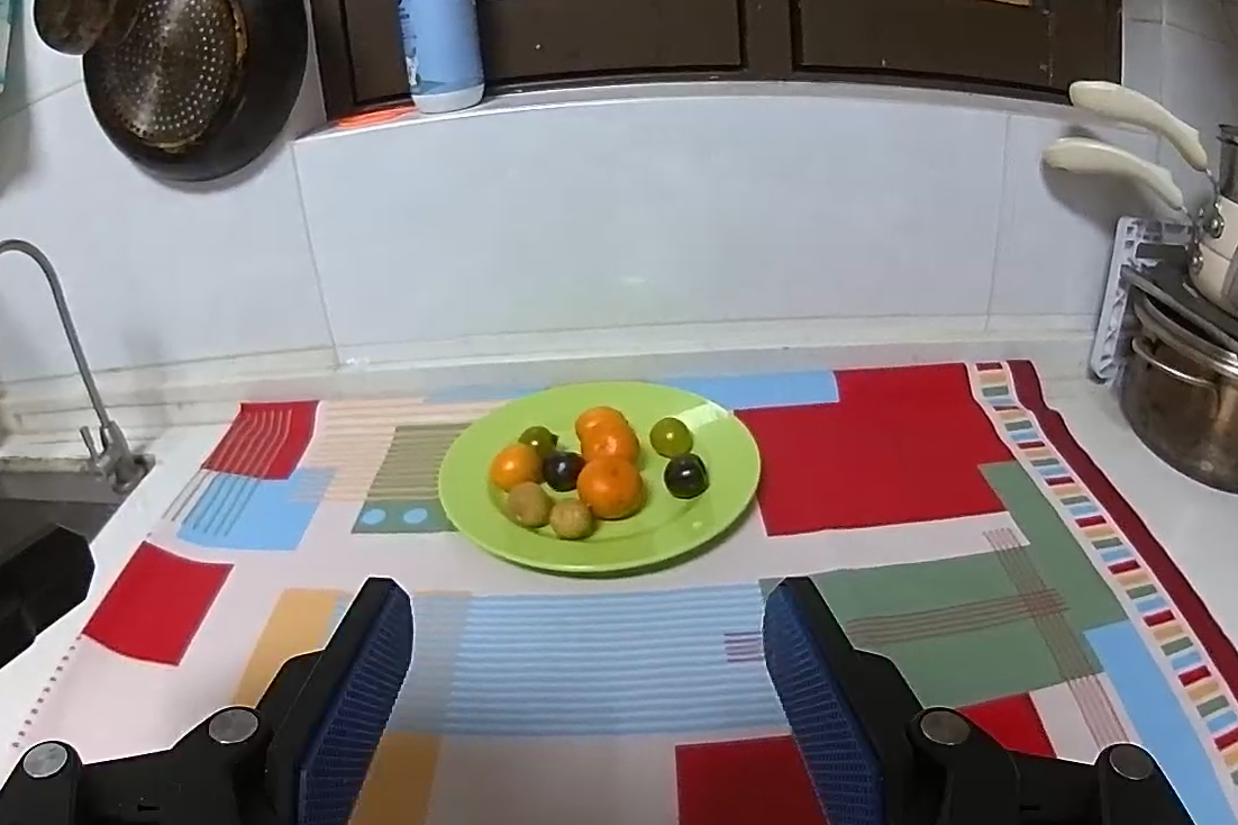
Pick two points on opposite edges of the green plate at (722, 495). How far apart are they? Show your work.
Real size ~ 21.6 cm
Edges: (438, 479), (759, 479)
Size in the image = 759 - 438 = 321 px
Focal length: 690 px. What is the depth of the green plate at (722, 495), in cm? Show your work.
Depth = focal length * real size / size in the image = 690 * 21.6 / 321 = 46.4 cm
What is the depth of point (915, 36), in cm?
48.7
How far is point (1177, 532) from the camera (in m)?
0.353
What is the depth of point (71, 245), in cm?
53.2
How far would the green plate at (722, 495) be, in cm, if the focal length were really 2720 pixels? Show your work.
Depth = focal length * real size / size in the image = 2720 * 21.6 / 321 = 183.0 cm
